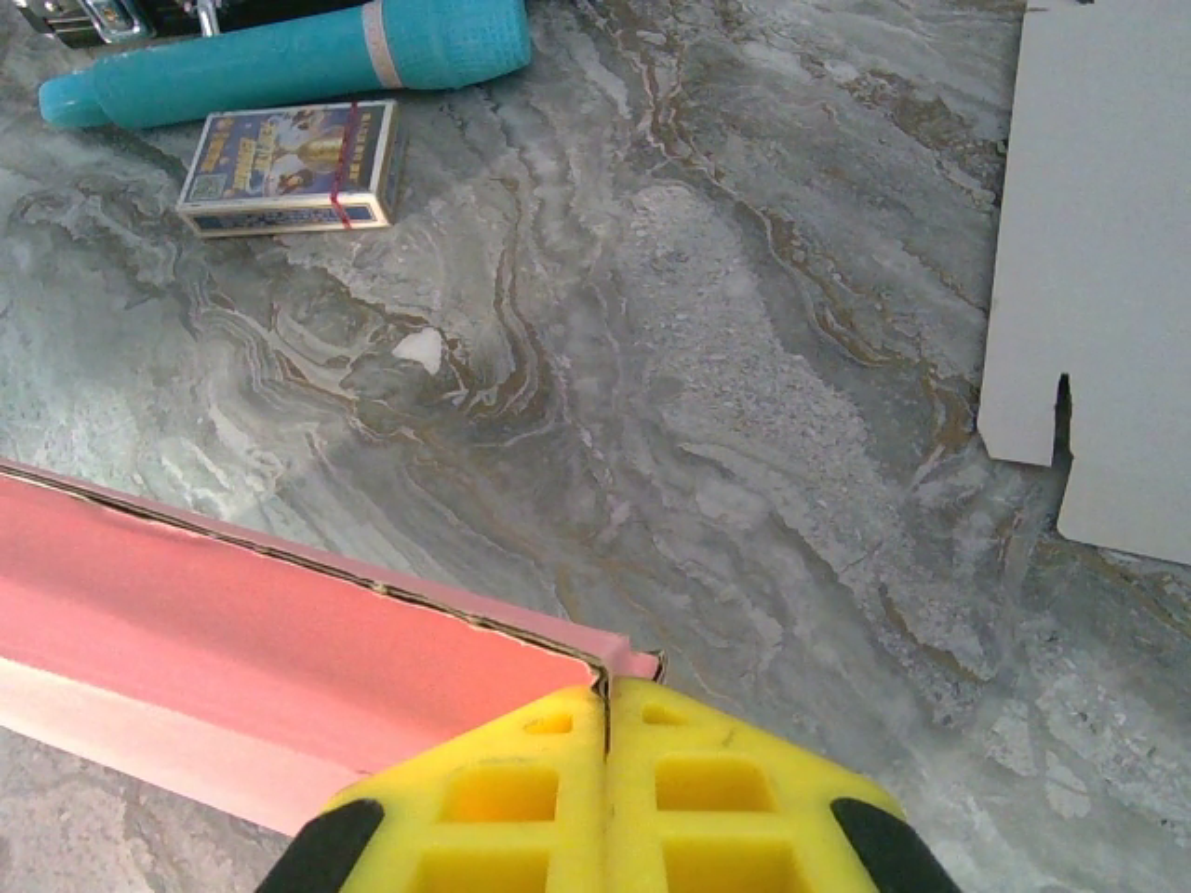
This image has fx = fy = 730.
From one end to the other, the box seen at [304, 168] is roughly 92 millimeters.
